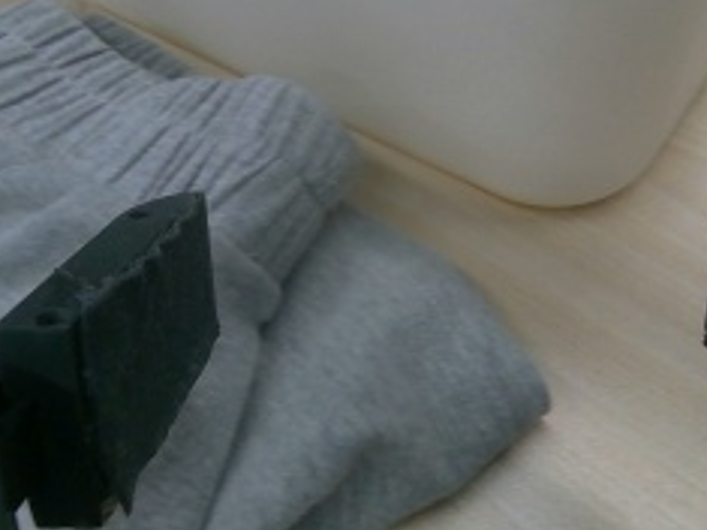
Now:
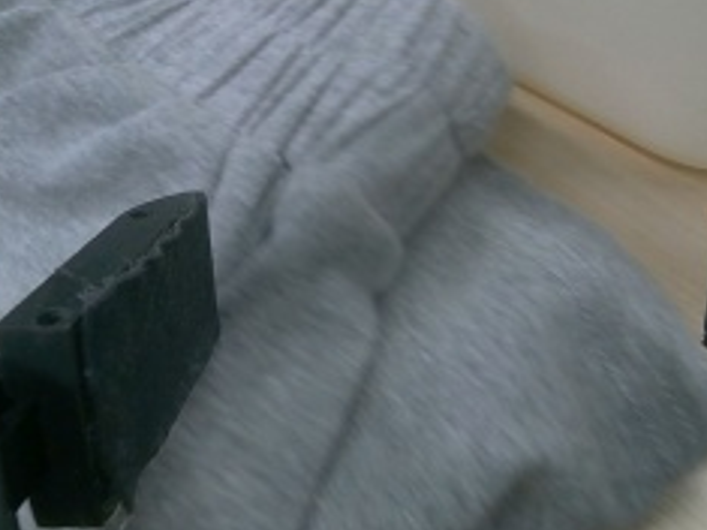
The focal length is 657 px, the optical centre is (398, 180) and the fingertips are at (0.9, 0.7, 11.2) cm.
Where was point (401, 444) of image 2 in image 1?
[273, 437]
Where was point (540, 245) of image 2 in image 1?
[390, 275]
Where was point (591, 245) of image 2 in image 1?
[430, 272]
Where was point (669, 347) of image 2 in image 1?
[488, 346]
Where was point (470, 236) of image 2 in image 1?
[341, 274]
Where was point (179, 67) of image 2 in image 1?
[93, 160]
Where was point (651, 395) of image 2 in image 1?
[472, 383]
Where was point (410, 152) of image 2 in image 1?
[270, 207]
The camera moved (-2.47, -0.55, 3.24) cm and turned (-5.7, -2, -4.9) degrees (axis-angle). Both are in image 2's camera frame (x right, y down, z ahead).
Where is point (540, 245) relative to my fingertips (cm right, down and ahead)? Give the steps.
Match in image 1: (390, 275)
Lens distortion: small
Without the rotation = (390, 275) rotated by (5.7, 2, 4.9) degrees = (408, 209)
Disparity in x = 408 − 540 = -132 px
Pixels from centre = 408 − 398 = 10 px
Depth = (focal length × move right − pixels from centre × move ahead) ÷ disparity = (657 × (-2.47) − 10 × 3.24) ÷ (-132) = (-1622.79 − 32.4) ÷ (-132) = -1655.19 ÷ (-132) = 12.5 cm
Right of the camera = (x − centre x) × depth ÷ focal length = (540 − 398) × 12.5 ÷ 657 = 2.7 cm
Down from the camera = (y − centre y) × depth ÷ focal length = (245 − 180) × 12.5 ÷ 657 = 1.2 cm
From the fingertips = (right, down, depth) − fingertips = (2.7, 1.2, 12.5) − (0.9, 0.7, 11.2) = (1.8, 0.5, 1.3) cm
Would the fingertips close on that exact spot? maybe
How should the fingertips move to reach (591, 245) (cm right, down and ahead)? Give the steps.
Match in image 1: (430, 272)
Lens distortion: small
Without the rotation = (430, 272) rotated by (5.7, 2, 4.9) degrees = (447, 210)
Disparity in x = 447 − 591 = -144 px
Pixels from centre = 447 − 398 = 49 px
Depth = (focal length × move right − pixels from centre × move ahead) ÷ disparity = (657 × (-2.47) − 49 × 3.24) ÷ (-144) = (-1622.79 − 158.76) ÷ (-144) = -1781.55 ÷ (-144) = 12.4 cm
Right of the camera = (x − centre x) × depth ÷ focal length = (591 − 398) × 12.4 ÷ 657 = 3.6 cm
Down from the camera = (y − centre y) × depth ÷ focal length = (245 − 180) × 12.4 ÷ 657 = 1.2 cm
From the fingertips = (right, down, depth) − fingertips = (3.6, 1.2, 12.4) − (0.9, 0.7, 11.2) = (2.7, 0.5, 1.2) cm
Would the fingertips close on that exact spot? maybe
